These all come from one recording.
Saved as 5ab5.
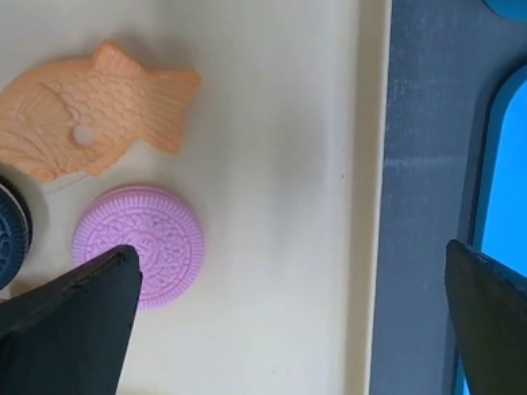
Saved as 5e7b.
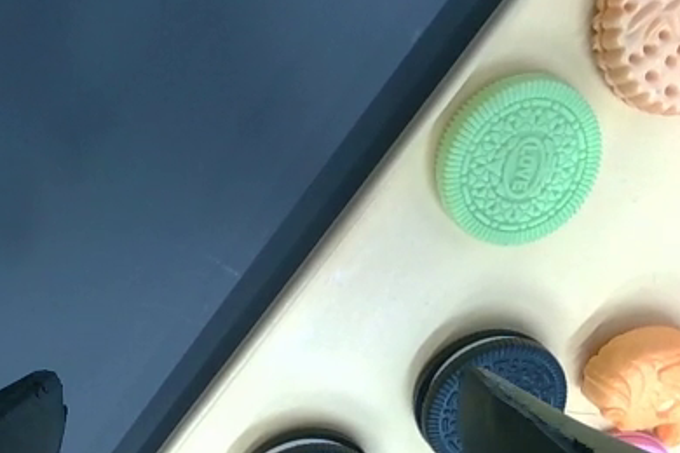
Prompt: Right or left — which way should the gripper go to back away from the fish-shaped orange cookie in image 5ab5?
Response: Right.

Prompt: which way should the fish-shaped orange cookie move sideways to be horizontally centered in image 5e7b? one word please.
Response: Left.

